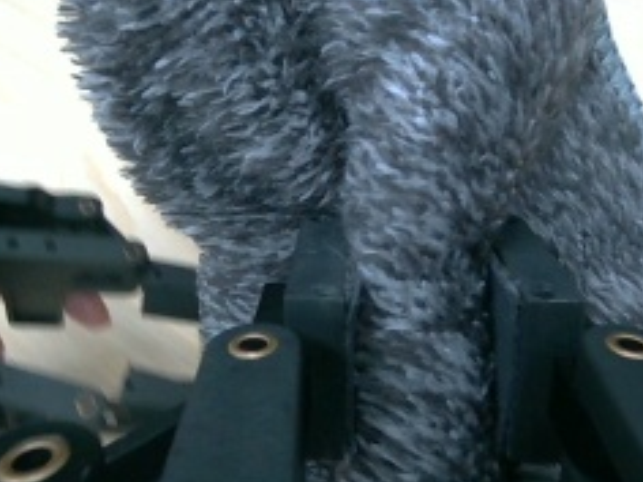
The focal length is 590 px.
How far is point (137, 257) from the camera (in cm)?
18.8
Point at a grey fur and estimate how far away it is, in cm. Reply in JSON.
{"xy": [369, 61], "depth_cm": 8.2}
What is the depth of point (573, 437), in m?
0.072
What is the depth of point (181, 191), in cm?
9.3
